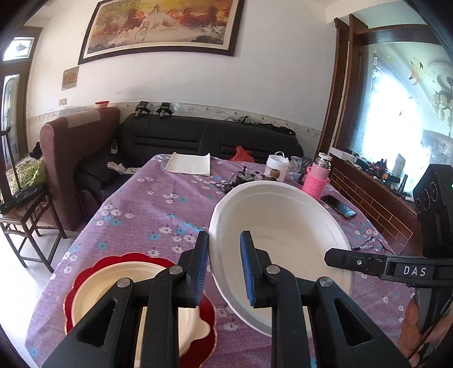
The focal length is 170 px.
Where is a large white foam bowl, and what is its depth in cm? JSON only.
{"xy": [283, 235], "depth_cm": 17.5}
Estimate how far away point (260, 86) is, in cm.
157.9
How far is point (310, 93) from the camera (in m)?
1.625
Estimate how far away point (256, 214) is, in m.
0.167
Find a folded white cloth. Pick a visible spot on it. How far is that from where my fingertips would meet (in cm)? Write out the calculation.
Where the fingertips would meet: at (225, 236), depth ≈ 13.1 cm
Folded white cloth: at (189, 164), depth ≈ 70.6 cm
Forward = object depth - fingertip depth = 70.6 - 13.1 = 57.5 cm
Right of the fingertips ≈ -14.7 cm
Down from the fingertips ≈ -14.4 cm
Distance = √(forward² + right² + down²) = √(57.5² + (-14.7)² + (-14.4)²) = 61.1 cm
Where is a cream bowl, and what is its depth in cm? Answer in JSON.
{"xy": [92, 292], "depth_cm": 13.7}
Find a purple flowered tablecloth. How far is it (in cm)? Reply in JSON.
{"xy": [158, 206], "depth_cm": 41.6}
